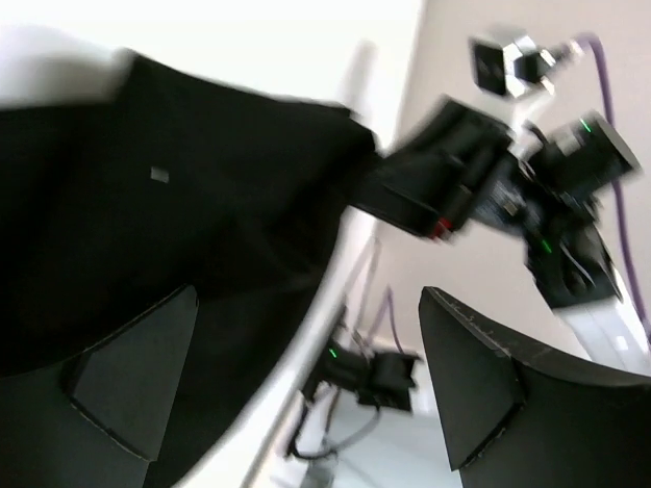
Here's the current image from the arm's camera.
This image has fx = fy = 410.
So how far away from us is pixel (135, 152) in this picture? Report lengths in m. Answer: Roughly 0.123 m
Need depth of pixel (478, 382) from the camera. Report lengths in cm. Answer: Roughly 9.3 cm
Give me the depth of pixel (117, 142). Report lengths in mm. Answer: Roughly 116 mm
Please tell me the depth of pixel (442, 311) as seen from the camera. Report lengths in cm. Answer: Roughly 12.1 cm
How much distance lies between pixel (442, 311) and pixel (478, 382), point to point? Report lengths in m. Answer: Roughly 0.030 m
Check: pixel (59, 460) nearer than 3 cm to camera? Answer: No
